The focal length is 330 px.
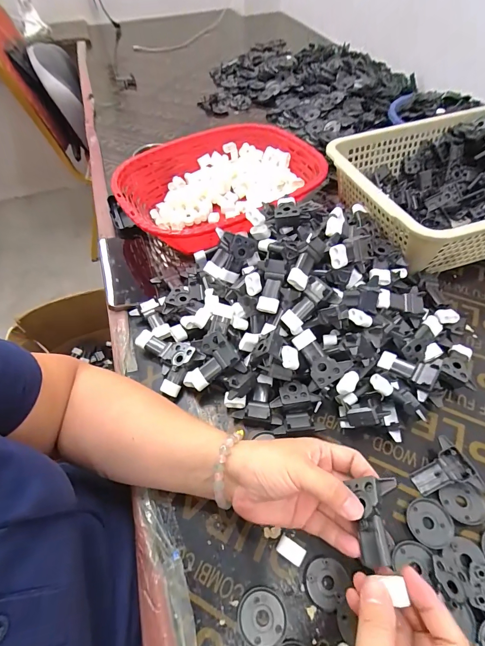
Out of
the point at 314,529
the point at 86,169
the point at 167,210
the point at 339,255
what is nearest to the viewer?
the point at 314,529

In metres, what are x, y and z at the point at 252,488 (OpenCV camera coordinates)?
(0.008, 0.142, 0.276)

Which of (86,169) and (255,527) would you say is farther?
(86,169)

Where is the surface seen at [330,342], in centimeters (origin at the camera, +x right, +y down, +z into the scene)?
(10.4, 2.4, 39.2)

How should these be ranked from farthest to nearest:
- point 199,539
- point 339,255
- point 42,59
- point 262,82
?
point 42,59 → point 262,82 → point 339,255 → point 199,539

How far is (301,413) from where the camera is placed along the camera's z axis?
1.268 ft

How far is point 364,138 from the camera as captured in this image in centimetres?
58.3

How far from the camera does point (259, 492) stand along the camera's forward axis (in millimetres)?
274

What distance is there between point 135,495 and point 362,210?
1.580 ft

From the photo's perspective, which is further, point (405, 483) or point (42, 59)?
point (42, 59)

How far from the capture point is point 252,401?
39.5cm

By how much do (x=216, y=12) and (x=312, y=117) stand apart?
1.394m

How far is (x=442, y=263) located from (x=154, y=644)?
1.844ft

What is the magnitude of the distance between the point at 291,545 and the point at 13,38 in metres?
1.637

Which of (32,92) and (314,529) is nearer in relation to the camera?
(314,529)

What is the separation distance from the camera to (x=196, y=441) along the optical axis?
0.999 ft

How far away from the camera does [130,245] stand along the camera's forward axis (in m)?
0.636

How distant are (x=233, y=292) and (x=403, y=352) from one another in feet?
0.737

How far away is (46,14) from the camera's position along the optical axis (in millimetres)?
1661

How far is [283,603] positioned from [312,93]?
1.034m

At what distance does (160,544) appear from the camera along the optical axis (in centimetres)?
32.0

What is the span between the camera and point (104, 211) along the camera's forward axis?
0.633 m

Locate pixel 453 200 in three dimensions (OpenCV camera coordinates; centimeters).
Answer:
(36.9, -21.3, 59.2)
